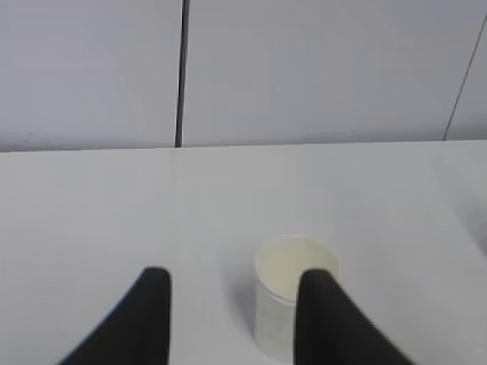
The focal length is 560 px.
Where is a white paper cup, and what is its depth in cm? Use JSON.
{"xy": [286, 257], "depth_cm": 46.9}
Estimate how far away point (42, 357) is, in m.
0.45
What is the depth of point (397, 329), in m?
0.50
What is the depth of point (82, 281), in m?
0.52
